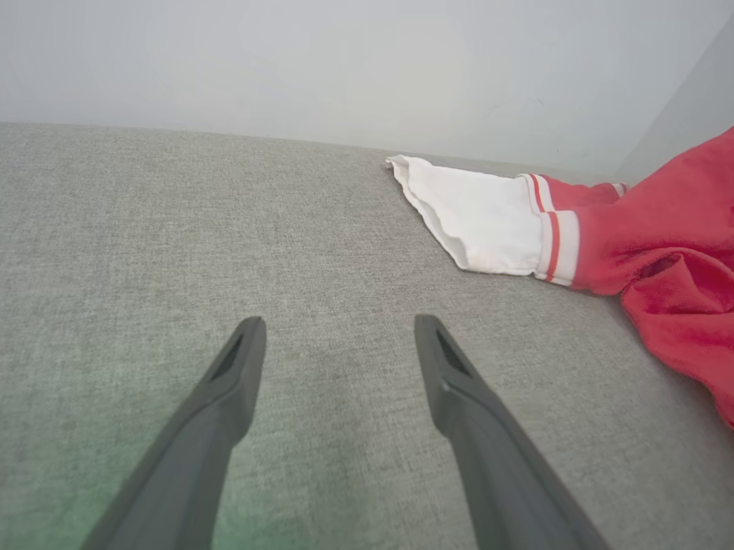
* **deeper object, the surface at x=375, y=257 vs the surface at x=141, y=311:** the surface at x=375, y=257
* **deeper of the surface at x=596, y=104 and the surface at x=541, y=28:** the surface at x=596, y=104
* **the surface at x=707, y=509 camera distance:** 0.144 m
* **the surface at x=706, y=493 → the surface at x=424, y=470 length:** 0.120 m
